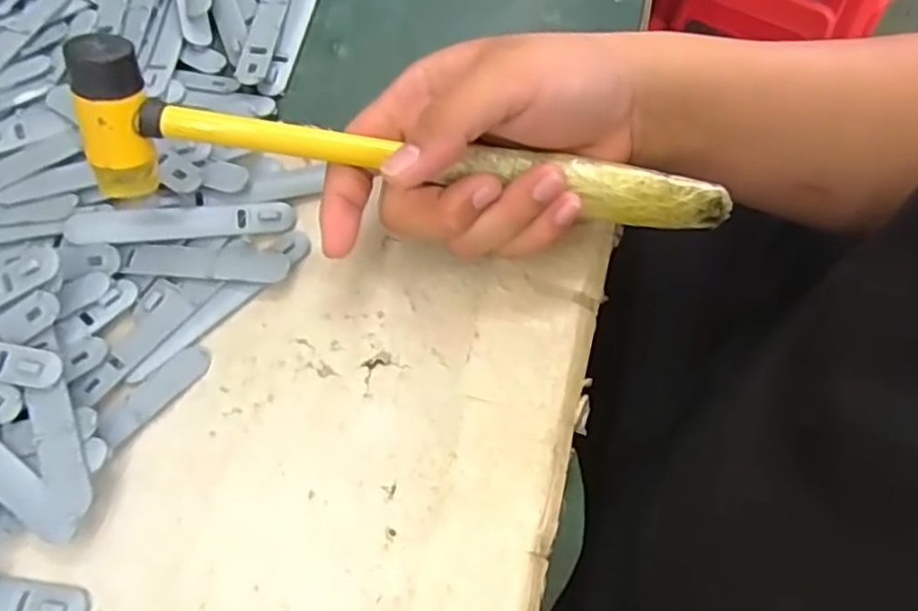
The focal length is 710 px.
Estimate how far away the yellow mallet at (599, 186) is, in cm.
29.3
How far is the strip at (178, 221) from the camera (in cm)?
32.5
